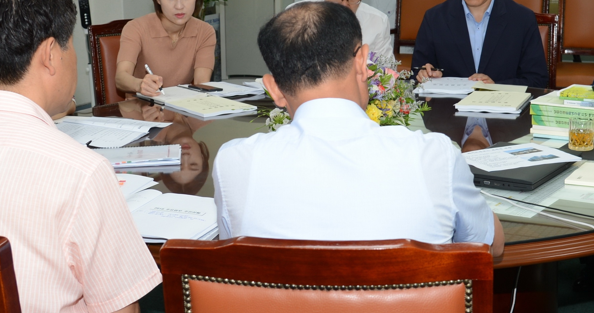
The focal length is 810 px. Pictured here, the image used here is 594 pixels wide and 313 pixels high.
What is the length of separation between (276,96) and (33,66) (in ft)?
1.40

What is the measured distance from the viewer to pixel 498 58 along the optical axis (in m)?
3.68

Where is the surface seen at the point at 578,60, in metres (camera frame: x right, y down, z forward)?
(1.98, -0.67, 5.57)

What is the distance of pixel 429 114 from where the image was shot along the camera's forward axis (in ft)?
9.18

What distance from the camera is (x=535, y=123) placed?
8.12ft

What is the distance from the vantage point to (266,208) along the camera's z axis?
1251 millimetres

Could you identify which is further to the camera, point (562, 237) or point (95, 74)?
point (95, 74)

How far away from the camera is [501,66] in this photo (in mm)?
3673

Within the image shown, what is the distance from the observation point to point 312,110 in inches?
51.5

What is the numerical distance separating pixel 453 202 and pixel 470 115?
157 centimetres

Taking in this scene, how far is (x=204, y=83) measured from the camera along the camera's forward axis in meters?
3.42

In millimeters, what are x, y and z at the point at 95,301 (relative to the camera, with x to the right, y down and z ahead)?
(-329, 237, 1369)

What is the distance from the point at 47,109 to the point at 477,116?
1670 mm

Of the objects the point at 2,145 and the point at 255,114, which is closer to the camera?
the point at 2,145

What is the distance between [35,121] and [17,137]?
0.06 metres

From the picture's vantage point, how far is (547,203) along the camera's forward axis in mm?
1809

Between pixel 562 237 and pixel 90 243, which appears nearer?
pixel 90 243

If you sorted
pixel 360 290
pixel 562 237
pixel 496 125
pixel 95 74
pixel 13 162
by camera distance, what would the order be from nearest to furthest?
pixel 360 290
pixel 13 162
pixel 562 237
pixel 496 125
pixel 95 74

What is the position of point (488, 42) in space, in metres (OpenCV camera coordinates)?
(0.89, -0.53, 3.70)

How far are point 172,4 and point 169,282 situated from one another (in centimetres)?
257

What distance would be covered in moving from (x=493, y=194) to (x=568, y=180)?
0.21 m

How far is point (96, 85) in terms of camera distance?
363 centimetres

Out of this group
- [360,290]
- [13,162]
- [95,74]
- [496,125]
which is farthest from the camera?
[95,74]
